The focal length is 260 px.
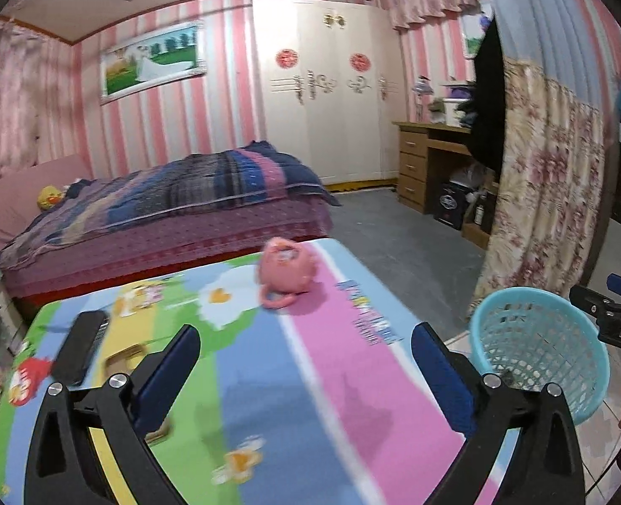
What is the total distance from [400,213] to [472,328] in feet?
6.137

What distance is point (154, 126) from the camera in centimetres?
230.8

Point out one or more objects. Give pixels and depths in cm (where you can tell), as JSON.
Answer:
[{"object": "white wardrobe", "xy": [325, 91], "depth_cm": 216.9}, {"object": "pink rounded plastic toy", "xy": [286, 267], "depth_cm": 35.5}, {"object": "bright cartoon-print cloth", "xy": [262, 386], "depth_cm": 24.9}, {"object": "dark patterned quilt", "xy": [169, 205], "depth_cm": 98.1}, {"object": "floral curtain", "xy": [543, 184]}]

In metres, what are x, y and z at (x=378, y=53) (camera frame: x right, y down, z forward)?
(0.738, -2.112, 2.093)

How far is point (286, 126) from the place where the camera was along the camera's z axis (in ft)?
7.283

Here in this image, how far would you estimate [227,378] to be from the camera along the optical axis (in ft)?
0.844

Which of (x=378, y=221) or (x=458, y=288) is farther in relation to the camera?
(x=378, y=221)

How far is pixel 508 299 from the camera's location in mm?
317

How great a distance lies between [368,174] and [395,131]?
584 millimetres

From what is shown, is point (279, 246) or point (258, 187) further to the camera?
point (258, 187)

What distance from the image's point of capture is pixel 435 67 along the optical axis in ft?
6.059

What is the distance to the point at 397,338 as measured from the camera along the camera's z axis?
0.957 ft

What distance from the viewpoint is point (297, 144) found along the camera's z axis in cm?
232.6

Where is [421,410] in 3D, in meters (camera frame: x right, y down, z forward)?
(0.111, 0.154, 0.205)

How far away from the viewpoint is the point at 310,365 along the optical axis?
10.72 inches

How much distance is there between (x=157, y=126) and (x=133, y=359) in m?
2.980

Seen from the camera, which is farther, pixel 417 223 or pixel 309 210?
pixel 417 223

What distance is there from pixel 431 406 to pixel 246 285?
323mm
